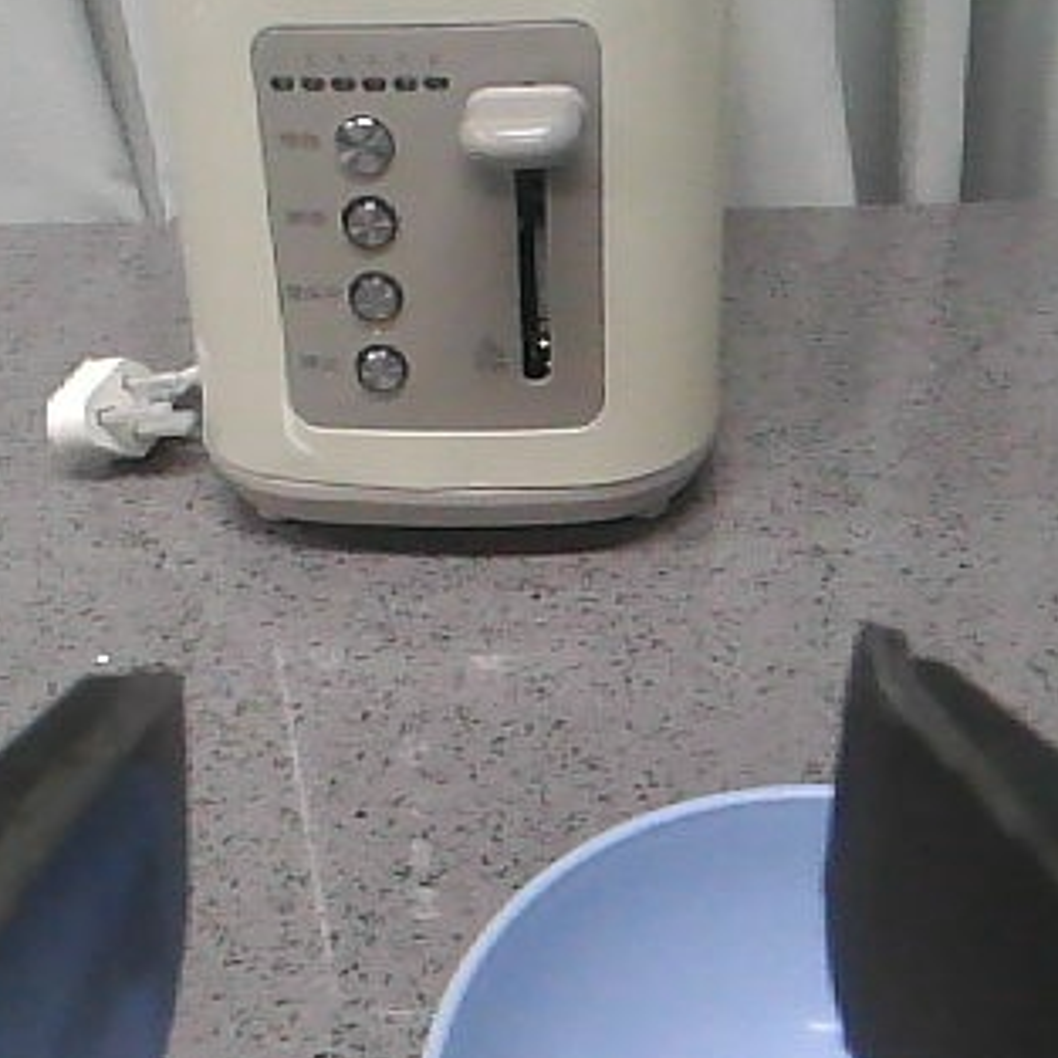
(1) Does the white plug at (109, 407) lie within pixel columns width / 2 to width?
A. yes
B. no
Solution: B.
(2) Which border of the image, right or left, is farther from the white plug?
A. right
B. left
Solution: A.
